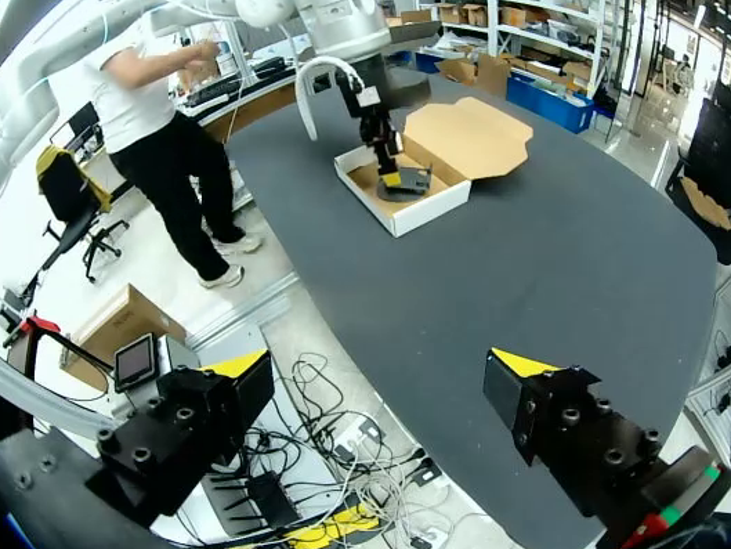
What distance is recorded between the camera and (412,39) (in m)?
1.863

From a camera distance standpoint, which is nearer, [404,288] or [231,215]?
[404,288]

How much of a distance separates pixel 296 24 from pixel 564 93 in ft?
8.929

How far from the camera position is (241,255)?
1.511 metres

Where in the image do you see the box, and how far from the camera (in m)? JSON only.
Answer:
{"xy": [431, 209], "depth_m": 0.409}

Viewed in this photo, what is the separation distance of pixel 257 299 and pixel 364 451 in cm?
80.4

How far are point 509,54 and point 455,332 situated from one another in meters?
3.286

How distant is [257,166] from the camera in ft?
1.978

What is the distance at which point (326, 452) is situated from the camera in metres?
0.837

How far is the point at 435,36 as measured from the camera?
193.5 cm

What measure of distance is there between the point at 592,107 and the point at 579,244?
95.00 inches

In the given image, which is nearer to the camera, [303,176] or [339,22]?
[339,22]

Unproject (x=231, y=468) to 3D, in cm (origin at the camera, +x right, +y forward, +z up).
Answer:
(-48.4, 79.0, -69.5)

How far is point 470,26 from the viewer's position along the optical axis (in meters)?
2.149

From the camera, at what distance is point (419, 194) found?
44.9 cm

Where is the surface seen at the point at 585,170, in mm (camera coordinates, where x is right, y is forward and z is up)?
(444, 439, 204)

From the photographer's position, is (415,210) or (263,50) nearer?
(415,210)

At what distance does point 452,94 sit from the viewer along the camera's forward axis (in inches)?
27.31
